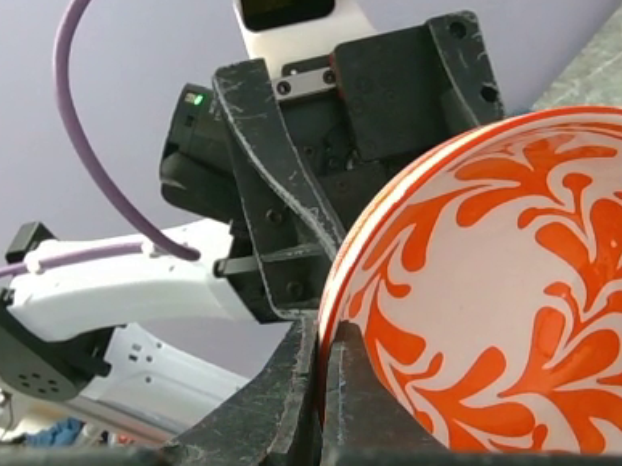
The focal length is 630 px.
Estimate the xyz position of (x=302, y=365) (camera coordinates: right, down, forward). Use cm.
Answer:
(-0.1, 2.3, 11.0)

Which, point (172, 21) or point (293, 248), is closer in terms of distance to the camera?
point (293, 248)

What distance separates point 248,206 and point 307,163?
3.4 cm

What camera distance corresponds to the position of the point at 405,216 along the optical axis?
15.7 centimetres

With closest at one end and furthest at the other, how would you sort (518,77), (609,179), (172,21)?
(609,179)
(172,21)
(518,77)

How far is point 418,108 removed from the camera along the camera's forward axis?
258mm

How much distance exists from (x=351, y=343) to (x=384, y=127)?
14.9cm

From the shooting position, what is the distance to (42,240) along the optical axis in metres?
0.503

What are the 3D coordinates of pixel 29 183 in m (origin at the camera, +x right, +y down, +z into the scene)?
(-0.333, -0.057, 0.768)

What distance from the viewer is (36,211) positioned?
782mm

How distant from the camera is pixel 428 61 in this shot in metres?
0.260

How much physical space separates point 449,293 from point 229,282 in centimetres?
24.9

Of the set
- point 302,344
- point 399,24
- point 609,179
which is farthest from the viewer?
point 399,24

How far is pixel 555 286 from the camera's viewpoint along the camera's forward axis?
0.570 feet

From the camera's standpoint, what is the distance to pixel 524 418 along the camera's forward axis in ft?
0.578

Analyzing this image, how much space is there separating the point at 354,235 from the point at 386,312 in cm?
3.5

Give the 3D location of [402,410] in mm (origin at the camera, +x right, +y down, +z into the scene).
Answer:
(13, 26, 89)

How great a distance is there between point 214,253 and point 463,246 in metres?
0.267

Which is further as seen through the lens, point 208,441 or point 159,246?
point 159,246

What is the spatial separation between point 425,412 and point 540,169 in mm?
72

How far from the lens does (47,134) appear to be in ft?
2.470

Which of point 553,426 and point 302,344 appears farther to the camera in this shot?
point 553,426

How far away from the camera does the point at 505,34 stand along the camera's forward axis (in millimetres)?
831
